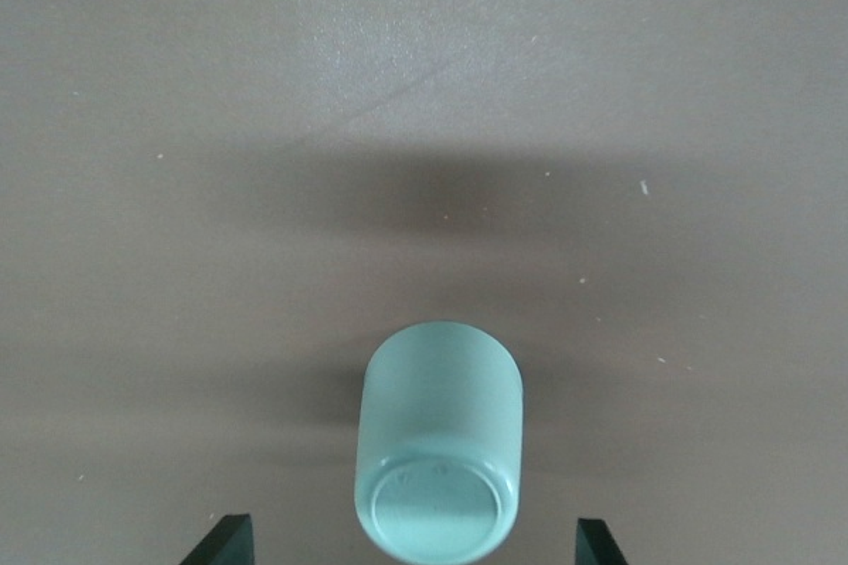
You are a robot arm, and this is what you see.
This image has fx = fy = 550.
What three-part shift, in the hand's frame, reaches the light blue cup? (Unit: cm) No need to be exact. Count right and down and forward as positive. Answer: [1, -2, 1]
